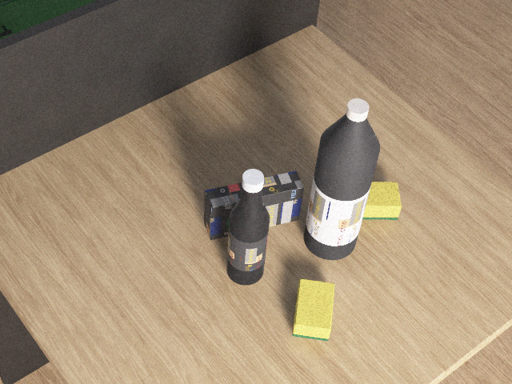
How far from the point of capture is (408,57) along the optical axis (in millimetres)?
2720

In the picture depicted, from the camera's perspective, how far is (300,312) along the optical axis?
1.27m

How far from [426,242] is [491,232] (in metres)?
0.12

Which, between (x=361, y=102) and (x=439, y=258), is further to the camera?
(x=439, y=258)

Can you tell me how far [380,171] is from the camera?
4.939 ft

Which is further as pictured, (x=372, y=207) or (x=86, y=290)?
(x=372, y=207)

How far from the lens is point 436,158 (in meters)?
1.53

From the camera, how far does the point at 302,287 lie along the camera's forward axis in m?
1.30

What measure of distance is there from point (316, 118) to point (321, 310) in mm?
439

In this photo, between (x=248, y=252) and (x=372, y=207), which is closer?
(x=248, y=252)

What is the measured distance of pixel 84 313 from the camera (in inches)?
50.69

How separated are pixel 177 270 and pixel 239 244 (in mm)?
144

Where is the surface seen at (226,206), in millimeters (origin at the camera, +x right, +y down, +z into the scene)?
(-46, 22, 1329)

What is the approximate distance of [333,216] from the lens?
4.227ft

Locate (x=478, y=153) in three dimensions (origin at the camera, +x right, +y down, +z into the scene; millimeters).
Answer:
(651, -114, 2470)

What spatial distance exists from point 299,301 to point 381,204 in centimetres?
24.0

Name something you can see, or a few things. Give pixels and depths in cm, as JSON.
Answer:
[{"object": "bottle", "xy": [342, 183], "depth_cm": 122.7}]

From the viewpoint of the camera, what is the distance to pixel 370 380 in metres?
1.24
